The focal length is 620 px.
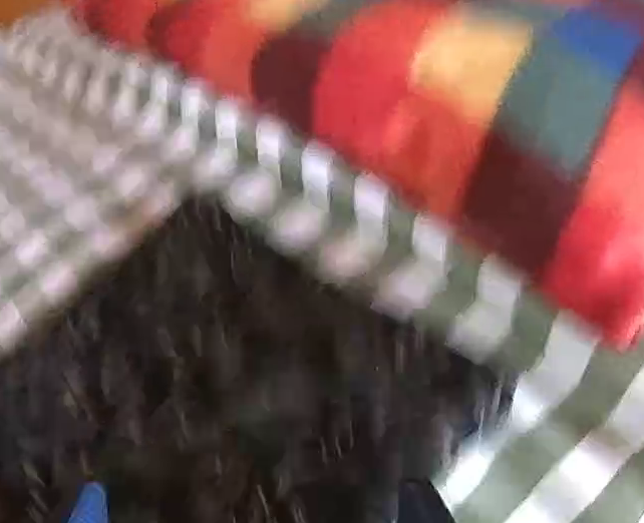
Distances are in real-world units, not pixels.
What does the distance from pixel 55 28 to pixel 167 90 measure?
177mm

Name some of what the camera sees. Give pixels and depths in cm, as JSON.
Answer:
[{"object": "pants", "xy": [175, 390], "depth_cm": 19.1}]

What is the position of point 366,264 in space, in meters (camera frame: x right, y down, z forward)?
(0.016, 0.001, 0.217)

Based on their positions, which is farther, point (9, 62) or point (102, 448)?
point (9, 62)

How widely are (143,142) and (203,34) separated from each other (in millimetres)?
63

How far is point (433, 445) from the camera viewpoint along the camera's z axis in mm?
166

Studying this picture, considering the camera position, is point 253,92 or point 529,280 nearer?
point 529,280

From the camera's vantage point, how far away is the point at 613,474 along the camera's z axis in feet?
0.53

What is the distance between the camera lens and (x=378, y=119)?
0.23 m

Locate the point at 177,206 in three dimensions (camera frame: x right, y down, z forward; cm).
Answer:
(-6.1, -2.4, 25.8)

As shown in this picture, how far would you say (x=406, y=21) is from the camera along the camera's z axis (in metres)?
0.24

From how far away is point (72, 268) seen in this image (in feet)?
0.81

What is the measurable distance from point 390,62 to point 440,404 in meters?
0.13

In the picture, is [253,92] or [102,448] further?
[253,92]

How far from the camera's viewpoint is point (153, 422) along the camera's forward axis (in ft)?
0.60

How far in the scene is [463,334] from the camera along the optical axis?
0.19 metres

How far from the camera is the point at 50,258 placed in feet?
0.84

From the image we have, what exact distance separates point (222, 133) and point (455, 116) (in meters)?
0.12
